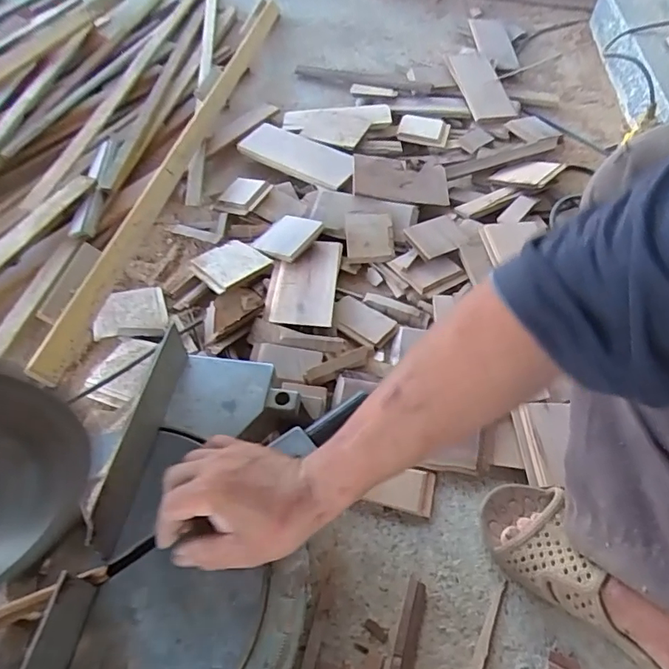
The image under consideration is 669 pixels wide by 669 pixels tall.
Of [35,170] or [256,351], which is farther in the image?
[35,170]

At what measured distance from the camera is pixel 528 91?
44.07 inches

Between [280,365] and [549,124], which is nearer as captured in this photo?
[280,365]

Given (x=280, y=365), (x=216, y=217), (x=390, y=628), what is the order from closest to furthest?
(x=390, y=628), (x=280, y=365), (x=216, y=217)

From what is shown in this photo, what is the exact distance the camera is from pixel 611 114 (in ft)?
3.537

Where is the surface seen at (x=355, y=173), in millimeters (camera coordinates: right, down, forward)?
(36, -273, 848)

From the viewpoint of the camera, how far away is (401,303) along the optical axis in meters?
0.731

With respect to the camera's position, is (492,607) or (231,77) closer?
(492,607)

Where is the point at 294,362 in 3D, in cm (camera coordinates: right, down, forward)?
(-5.1, 3.6, 63.5)

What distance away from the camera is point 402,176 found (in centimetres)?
86.0

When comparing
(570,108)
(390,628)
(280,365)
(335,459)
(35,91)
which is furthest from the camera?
(570,108)

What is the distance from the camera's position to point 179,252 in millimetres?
787

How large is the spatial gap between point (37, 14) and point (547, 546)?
5.050 ft

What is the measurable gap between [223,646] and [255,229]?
597mm

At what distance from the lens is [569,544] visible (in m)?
0.485

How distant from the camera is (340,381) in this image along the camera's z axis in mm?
613

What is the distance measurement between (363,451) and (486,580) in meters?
0.256

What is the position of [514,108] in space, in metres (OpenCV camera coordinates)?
(0.382, -0.480, 1.065)

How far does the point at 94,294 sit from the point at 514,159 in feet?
2.477

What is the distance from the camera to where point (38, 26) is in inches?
47.77

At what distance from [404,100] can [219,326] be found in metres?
0.685

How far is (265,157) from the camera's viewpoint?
2.988ft

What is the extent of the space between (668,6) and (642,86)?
0.328 meters
